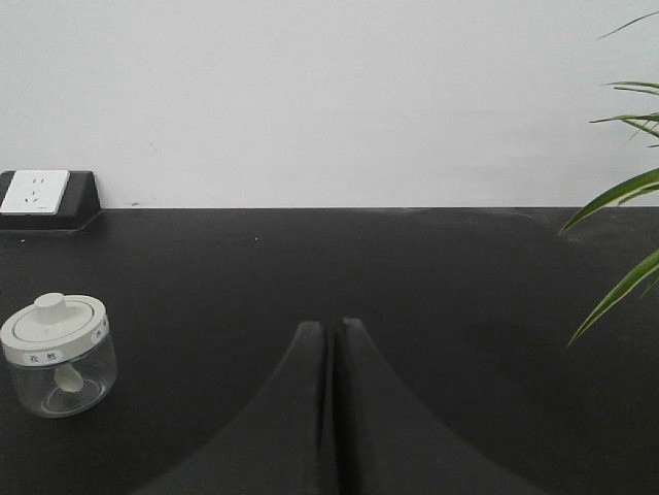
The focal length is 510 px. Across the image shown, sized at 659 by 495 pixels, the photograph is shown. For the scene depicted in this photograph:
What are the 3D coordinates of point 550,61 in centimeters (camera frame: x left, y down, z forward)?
(-34.8, -26.6, 80.3)

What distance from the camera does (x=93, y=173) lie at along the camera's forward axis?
85.8cm

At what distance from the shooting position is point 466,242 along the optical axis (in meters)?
0.765

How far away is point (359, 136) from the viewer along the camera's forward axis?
845 millimetres

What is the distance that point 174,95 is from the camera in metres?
0.809

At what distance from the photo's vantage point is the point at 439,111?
0.831 meters

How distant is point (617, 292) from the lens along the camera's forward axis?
487 millimetres

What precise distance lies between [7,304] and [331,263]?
1.302 feet

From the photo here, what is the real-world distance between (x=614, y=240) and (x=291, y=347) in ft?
2.649

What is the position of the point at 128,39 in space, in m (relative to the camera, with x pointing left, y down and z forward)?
(0.301, -0.287, 0.770)

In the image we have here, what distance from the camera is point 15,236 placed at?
0.777 metres

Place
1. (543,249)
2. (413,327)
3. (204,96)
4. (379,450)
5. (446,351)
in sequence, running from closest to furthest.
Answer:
(379,450), (446,351), (413,327), (543,249), (204,96)

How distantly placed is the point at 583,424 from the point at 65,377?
436 millimetres

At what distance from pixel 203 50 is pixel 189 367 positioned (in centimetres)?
49.9

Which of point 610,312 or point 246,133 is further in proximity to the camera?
point 246,133

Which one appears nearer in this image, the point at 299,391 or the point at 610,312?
the point at 299,391

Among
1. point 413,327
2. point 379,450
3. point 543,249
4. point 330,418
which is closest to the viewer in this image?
point 379,450

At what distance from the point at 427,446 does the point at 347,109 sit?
0.787 meters

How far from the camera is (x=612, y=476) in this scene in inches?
15.33

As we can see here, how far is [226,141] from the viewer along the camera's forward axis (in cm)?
84.2

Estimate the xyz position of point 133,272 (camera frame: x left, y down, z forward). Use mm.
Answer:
(259, 56, 675)

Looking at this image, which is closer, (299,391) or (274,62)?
(299,391)

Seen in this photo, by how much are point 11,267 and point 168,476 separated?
29.27 inches
